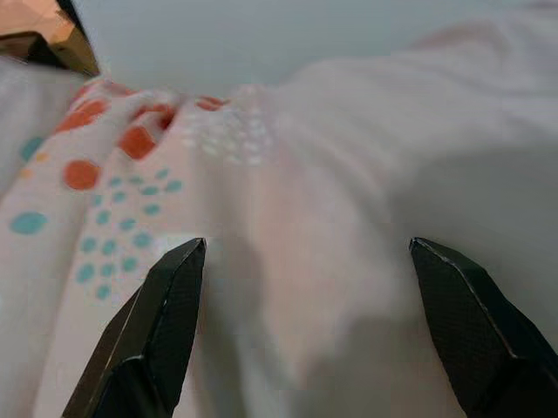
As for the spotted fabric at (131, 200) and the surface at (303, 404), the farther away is the spotted fabric at (131, 200).
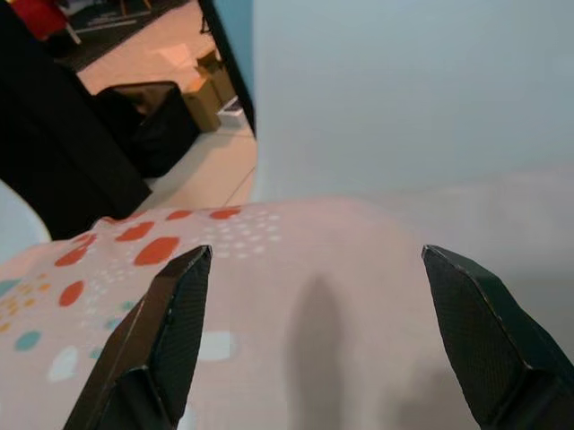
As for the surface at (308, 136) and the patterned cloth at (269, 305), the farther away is the surface at (308, 136).
